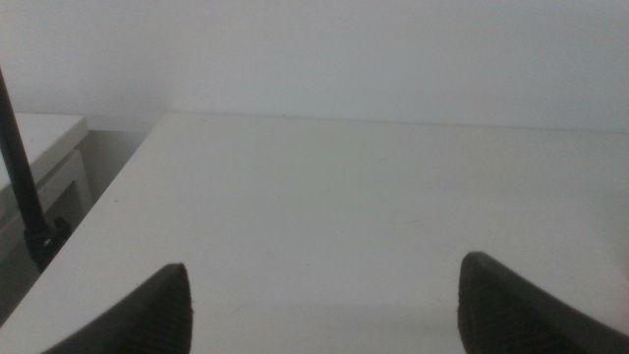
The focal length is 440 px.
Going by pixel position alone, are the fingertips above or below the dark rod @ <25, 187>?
below
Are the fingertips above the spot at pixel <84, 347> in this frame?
yes
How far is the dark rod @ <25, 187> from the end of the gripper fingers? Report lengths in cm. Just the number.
40.8
